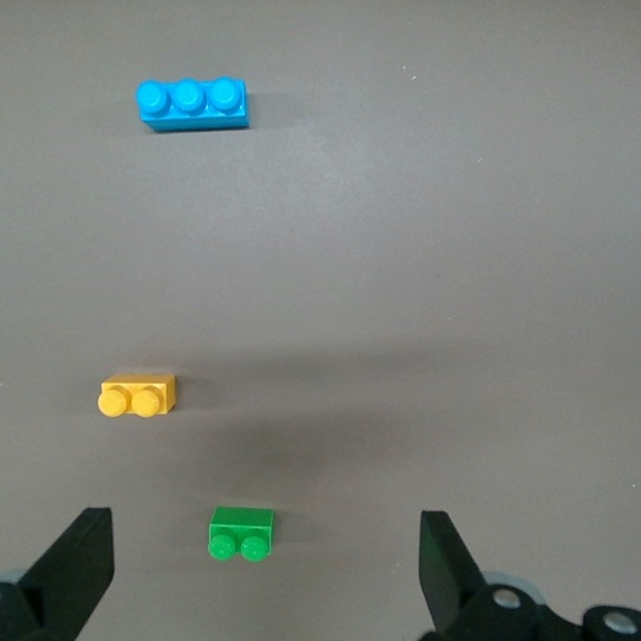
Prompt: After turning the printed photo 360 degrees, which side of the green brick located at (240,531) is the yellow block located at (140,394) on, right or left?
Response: Left.

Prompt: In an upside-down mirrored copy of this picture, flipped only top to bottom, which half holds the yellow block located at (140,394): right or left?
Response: Left.

